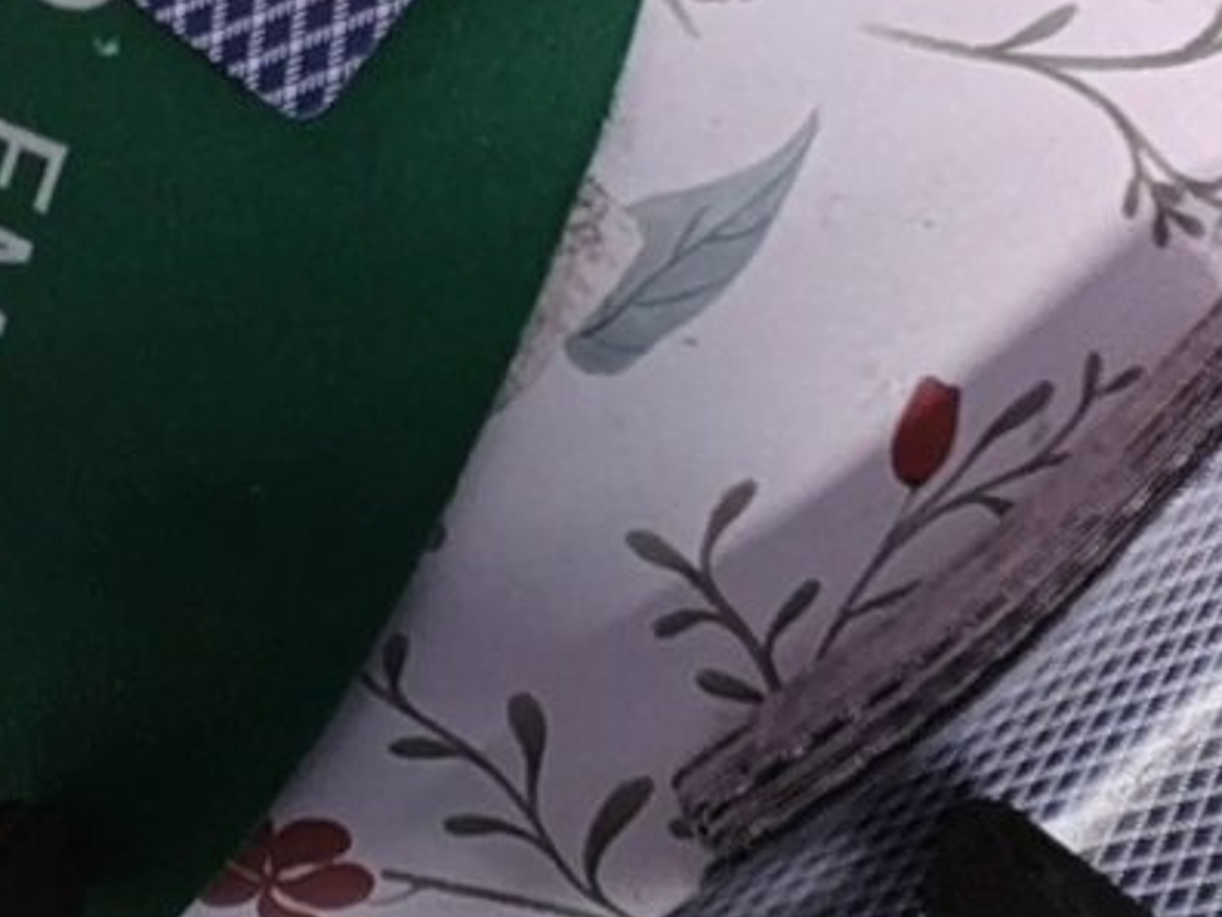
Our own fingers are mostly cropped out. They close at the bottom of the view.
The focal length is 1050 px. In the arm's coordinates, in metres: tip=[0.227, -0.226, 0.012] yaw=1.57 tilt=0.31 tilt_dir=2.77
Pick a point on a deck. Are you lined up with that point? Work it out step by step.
Deck: at (1124, 665)
Spot straight below the gripper: (492, 823)
Error right in the picture ≈ 0.060 m
Error up in the picture ≈ 0.021 m
Picture right, in the arm's axes = (cos(yaw), sin(yaw)) = (cos(1.57), sin(1.57)) = (0.001, 1.000)
Picture up, in the arm's axes = (-sin(yaw), cos(yaw)) = (-1.000, 0.001)
Move = error right × picture right + error up × picture up = 0.060 × (0.001, 1.000) + 0.021 × (-1.000, 0.001) = (-0.021, 0.060) m
Goal = tip + move = (0.227, -0.226) + (-0.021, 0.060) = (0.206, -0.166) m
Distance to move = √((-0.021)² + 0.060²) = 0.064 m
Lined up (within 0.02 m)? 0.064 ≥ 0.02, so no
